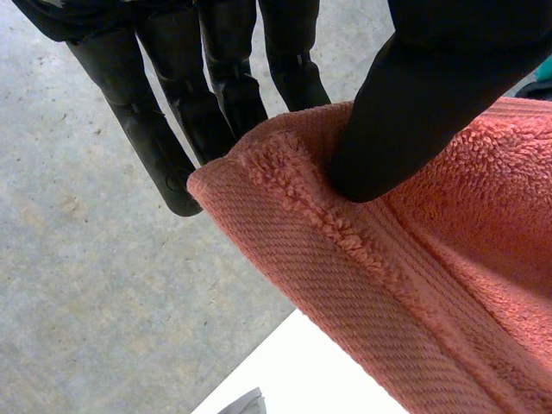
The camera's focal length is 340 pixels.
How far would I have to move to get from point (269, 398) to point (345, 41) in a straight line (mm)?
Around 733 mm.
Compared with point (329, 26), is point (61, 229) closer to the camera? Write 1 for yes and 0 for no.
1
Point (152, 375) is how far from the camera (mm)?
Around 581 mm.
Compute the norm of the vector from point (61, 229) to point (329, 26). I need it in mm.
Around 690 mm.
